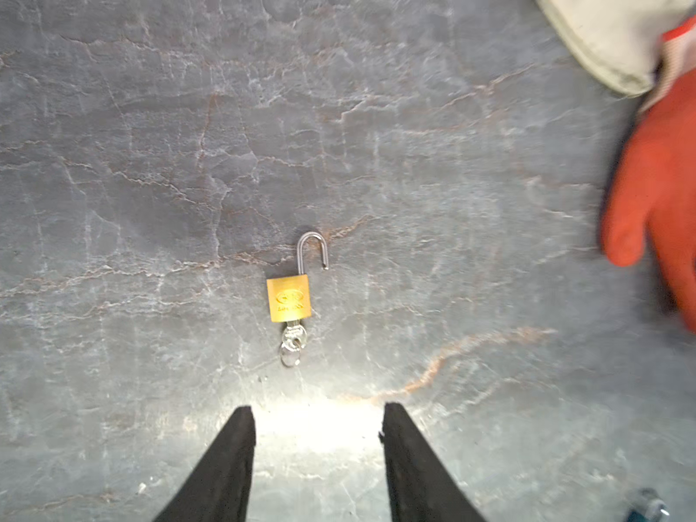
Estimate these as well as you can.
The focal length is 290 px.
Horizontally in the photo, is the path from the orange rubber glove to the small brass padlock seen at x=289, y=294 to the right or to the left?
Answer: Left.
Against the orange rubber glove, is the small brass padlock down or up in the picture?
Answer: Down.
